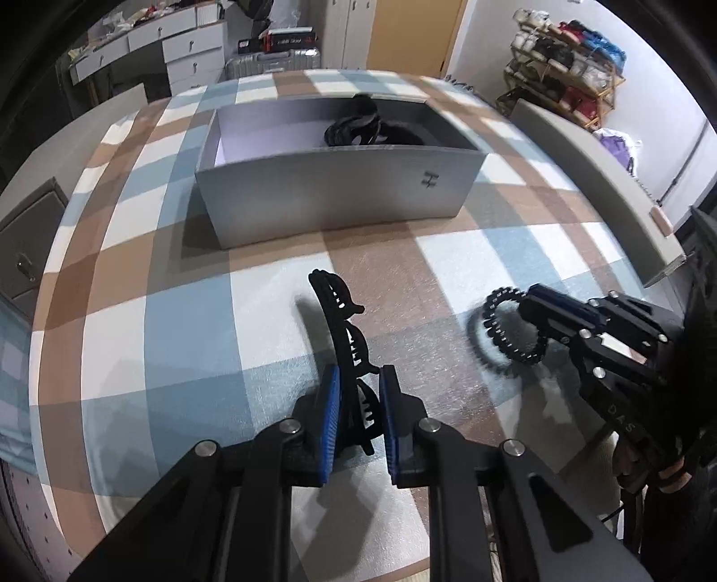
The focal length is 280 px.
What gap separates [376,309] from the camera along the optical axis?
0.518 ft

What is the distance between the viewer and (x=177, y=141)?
0.757 ft

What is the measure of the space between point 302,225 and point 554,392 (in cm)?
20.1

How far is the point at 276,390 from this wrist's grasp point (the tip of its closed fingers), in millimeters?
42

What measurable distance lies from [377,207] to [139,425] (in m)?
0.20

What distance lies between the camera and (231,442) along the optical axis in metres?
0.11

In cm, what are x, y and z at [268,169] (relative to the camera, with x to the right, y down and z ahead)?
(-4.7, -7.0, 12.5)

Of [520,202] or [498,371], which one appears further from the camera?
[520,202]

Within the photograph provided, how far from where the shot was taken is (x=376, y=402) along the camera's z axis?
11.9cm

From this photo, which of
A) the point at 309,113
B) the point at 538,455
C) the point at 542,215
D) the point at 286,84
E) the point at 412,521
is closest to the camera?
the point at 412,521

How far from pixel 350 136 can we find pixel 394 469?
0.19 metres

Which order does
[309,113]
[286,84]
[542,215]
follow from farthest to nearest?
[286,84] > [542,215] > [309,113]

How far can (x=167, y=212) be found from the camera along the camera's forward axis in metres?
0.18

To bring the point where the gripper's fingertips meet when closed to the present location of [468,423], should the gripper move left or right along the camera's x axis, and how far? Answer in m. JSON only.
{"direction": "right", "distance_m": 0.059}

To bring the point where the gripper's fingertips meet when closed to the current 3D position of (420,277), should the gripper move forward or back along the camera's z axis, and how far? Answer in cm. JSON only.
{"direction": "forward", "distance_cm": 4.2}

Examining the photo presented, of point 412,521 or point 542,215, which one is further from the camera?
point 542,215

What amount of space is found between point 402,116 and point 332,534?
0.30 meters

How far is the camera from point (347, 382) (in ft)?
0.39

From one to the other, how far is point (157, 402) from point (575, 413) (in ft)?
0.87

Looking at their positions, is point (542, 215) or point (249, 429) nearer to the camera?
point (249, 429)

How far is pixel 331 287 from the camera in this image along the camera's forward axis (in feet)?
0.45

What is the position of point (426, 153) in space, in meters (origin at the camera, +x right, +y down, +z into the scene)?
(0.040, -0.090, 0.142)

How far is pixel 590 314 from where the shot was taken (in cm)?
12.4

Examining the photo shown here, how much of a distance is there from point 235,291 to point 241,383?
55 millimetres

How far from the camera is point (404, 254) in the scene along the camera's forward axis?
180mm

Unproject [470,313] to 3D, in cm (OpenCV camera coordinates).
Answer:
(7.1, 0.5, 16.5)

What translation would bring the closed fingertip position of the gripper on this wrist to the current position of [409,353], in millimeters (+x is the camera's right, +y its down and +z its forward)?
(28, -9, 17)
